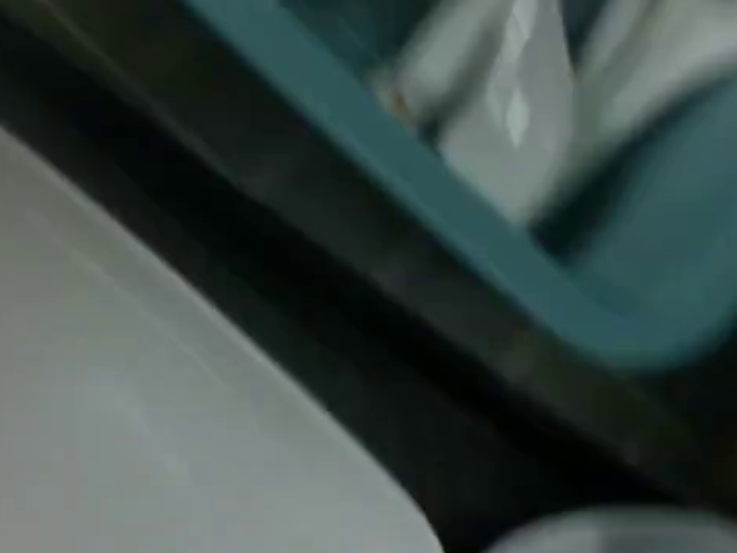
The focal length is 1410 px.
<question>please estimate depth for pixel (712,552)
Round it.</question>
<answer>about 39 cm</answer>
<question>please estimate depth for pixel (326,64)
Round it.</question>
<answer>about 31 cm</answer>
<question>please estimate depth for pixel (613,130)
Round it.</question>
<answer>about 40 cm</answer>
